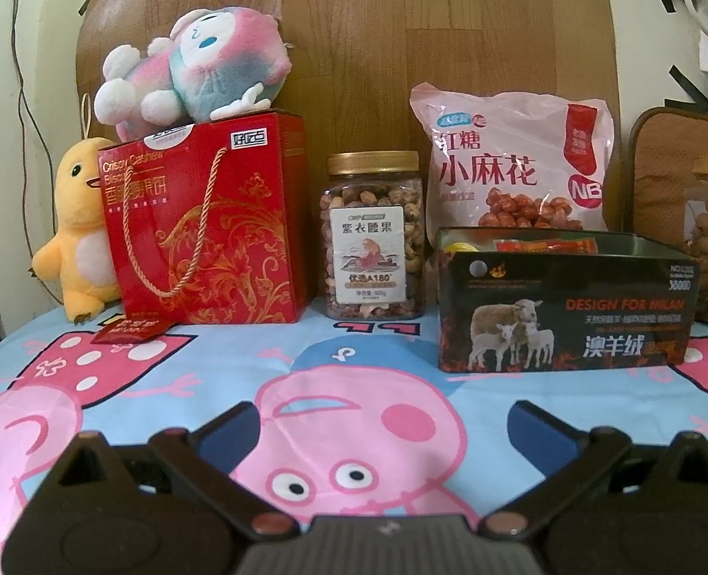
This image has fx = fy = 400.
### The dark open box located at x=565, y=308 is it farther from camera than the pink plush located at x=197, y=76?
no

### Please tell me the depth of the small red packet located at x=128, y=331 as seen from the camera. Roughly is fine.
roughly 34 centimeters

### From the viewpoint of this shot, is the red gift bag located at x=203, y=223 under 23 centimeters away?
no

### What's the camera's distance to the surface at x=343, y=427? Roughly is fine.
roughly 21 centimeters

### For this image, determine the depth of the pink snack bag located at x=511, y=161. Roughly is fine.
roughly 35 centimeters

